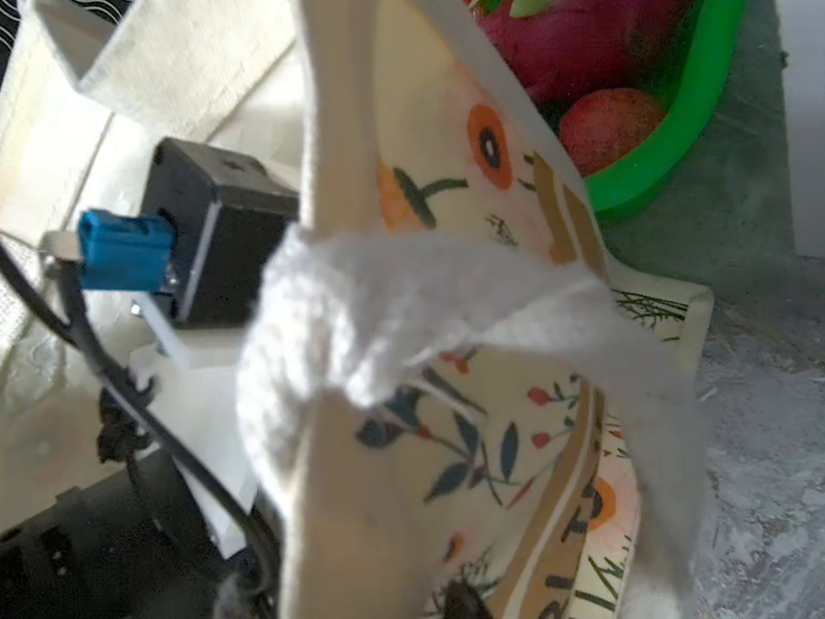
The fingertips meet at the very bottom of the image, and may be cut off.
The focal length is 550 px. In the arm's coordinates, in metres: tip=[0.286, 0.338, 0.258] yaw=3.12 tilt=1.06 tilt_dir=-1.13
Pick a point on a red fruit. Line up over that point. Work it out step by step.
Red fruit: at (614, 119)
Spot straight below the gripper: (655, 582)
Error right in the image: about 0.039 m (measured in the arm's xy plane; from this camera angle, the point appears left of the landing spot)
Error up in the image: about 0.204 m
Image right, in the arm's axes = (cos(yaw), sin(yaw)) = (cos(3.12), sin(3.12)) = (-1.000, 0.022)
Image up, in the arm's axes = (-sin(yaw), cos(yaw)) = (-0.022, -1.000)
Move = error right * image right + error up * image up = 0.039 * (-1.000, 0.022) + 0.204 * (-0.022, -1.000) = (-0.043, -0.203) m
Target = tip + move = (0.286, 0.338) + (-0.043, -0.203) = (0.243, 0.135) m
Distance to move = sqrt((-0.043)^2 + (-0.203)^2) = 0.208 m
Lined up before the move (within 0.02 m)? 0.208 >= 0.02, so no
